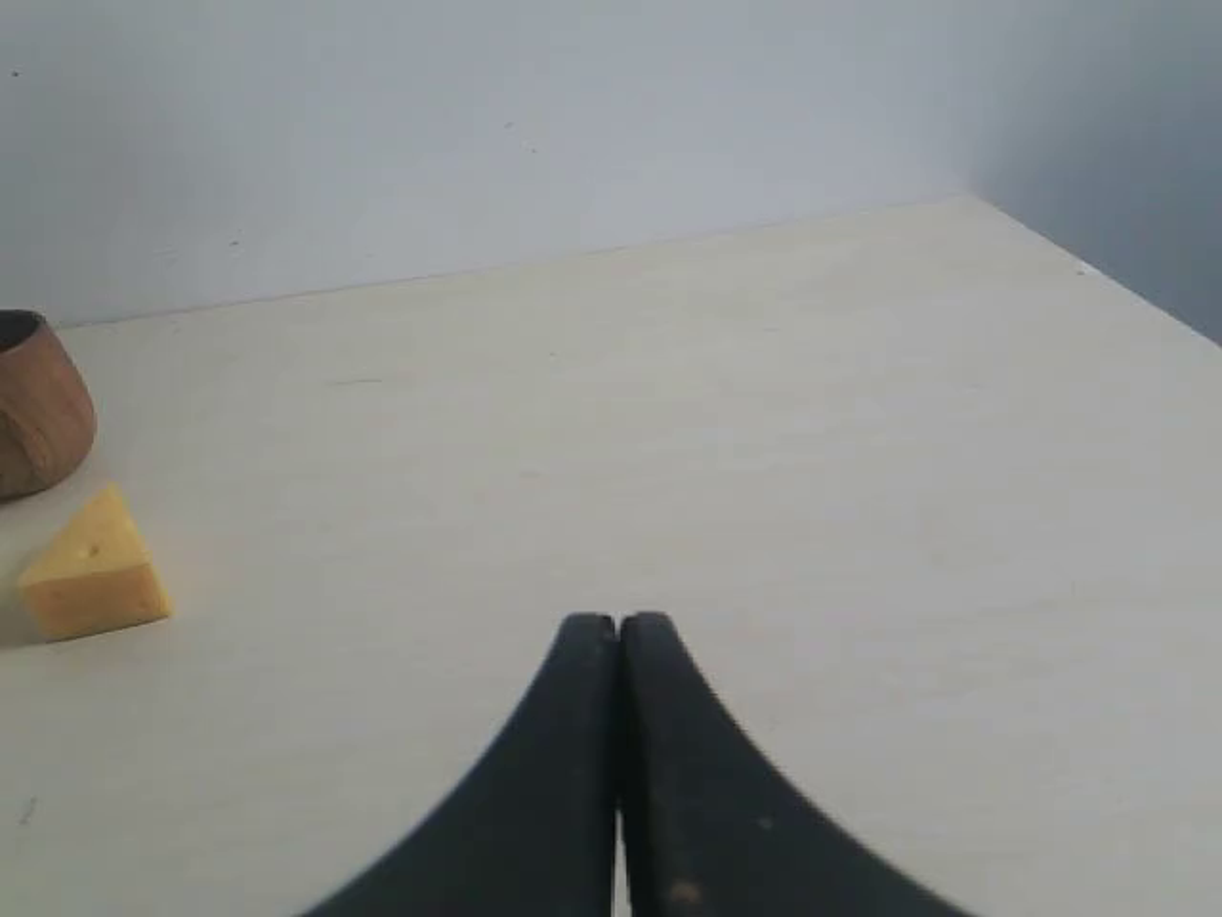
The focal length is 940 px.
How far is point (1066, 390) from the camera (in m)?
0.492
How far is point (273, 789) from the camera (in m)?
0.318
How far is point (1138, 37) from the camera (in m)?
0.687
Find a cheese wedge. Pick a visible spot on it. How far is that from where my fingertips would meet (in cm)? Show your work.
Where the fingertips would meet: pixel (620, 686), depth ~ 12.0 cm
Cheese wedge: pixel (92, 566), depth ~ 37.4 cm
Forward = object depth - fingertip depth = 37.4 - 12.0 = 25.4 cm
Right of the fingertips ~ -20.5 cm
Down from the fingertips ~ 2.3 cm
Straight-line distance = sqrt(forward**2 + right**2 + down**2) = sqrt(25.4**2 + (-20.5)**2 + 2.3**2) = 32.7 cm
